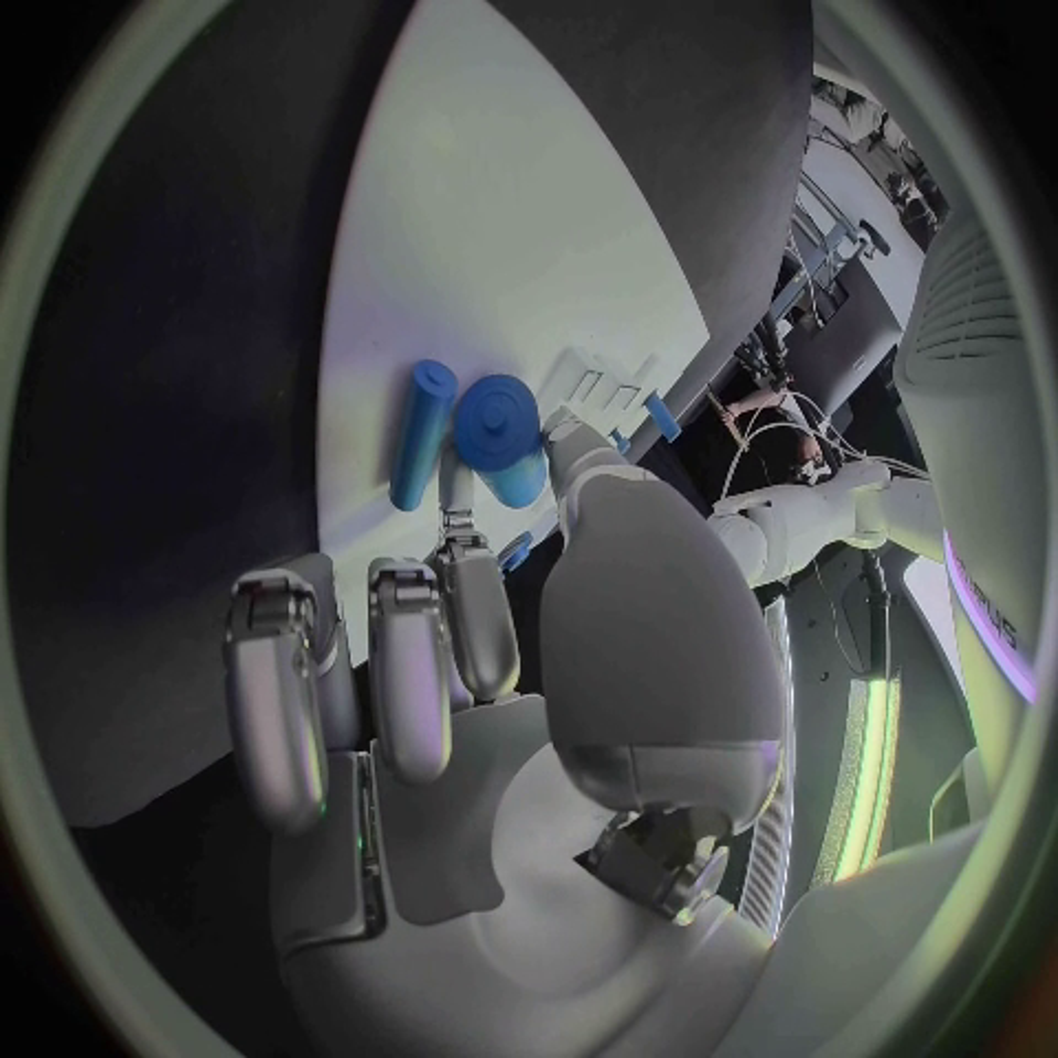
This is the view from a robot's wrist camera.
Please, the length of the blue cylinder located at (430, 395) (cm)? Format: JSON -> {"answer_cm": 5}
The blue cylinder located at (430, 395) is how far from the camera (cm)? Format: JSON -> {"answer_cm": 8}
